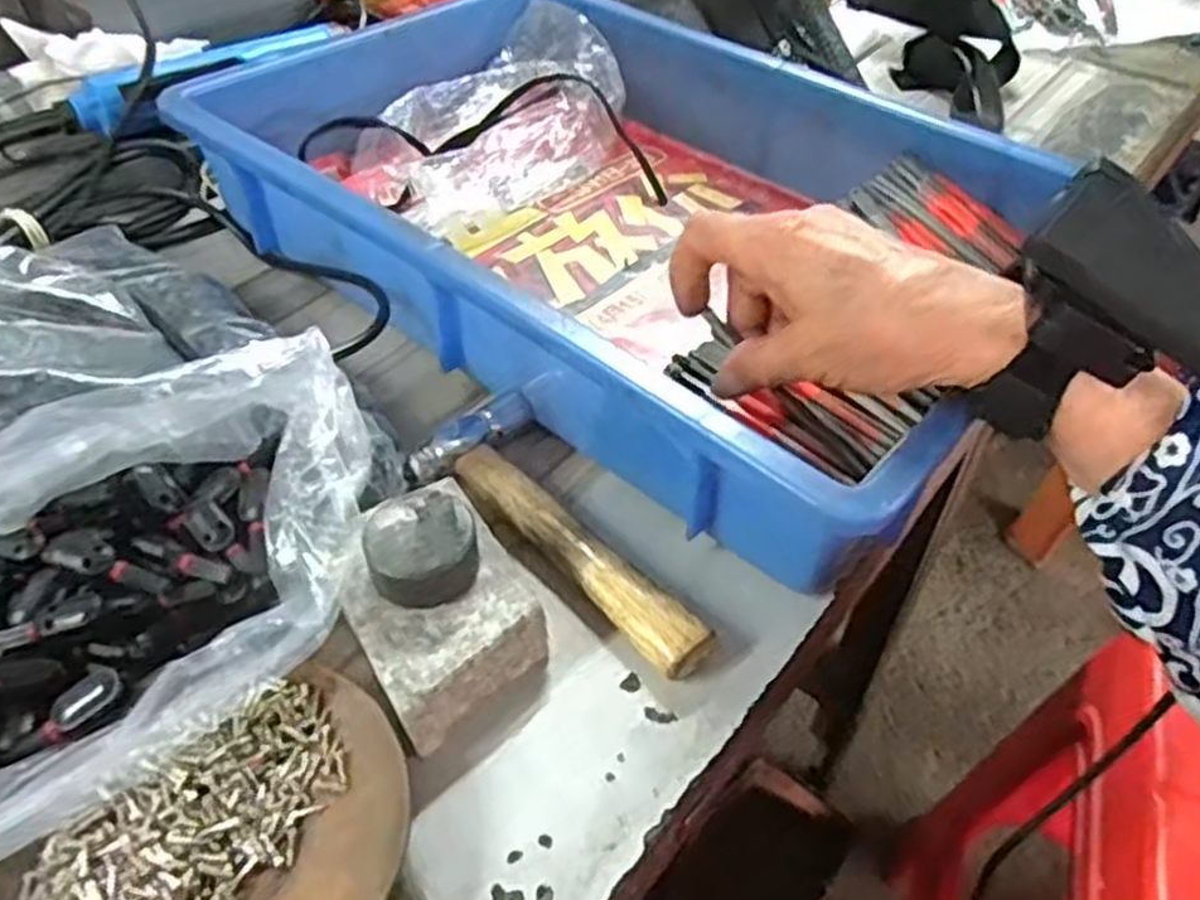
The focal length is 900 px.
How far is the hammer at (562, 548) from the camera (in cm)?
37.0
